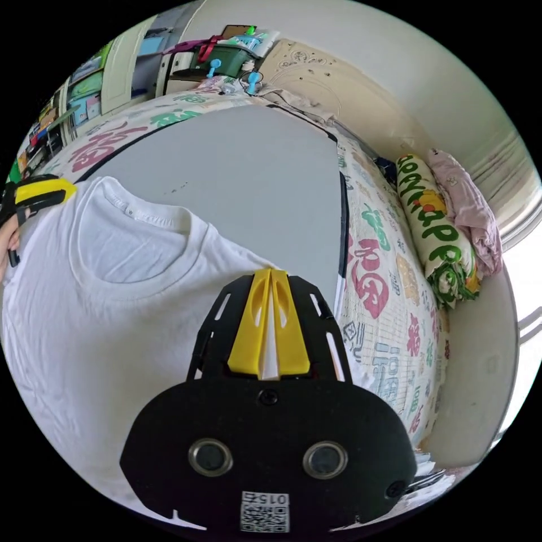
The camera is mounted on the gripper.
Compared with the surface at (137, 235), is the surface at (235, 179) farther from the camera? yes
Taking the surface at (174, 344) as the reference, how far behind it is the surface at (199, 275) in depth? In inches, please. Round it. 2 inches
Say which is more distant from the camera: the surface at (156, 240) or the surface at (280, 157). the surface at (280, 157)
